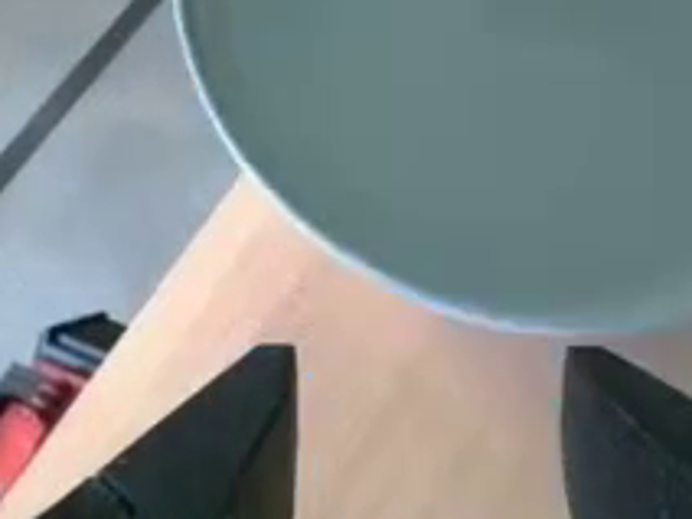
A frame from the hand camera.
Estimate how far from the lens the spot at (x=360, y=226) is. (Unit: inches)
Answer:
Looks like 9.1 in.
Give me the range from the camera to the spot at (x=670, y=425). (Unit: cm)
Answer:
It's about 8.6 cm away.
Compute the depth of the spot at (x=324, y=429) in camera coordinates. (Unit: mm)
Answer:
That's 339 mm.
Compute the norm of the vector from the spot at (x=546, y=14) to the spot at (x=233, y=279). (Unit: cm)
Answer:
16.6 cm or so.
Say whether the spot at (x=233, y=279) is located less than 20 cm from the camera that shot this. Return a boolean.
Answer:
false
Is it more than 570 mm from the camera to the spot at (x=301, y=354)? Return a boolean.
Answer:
false
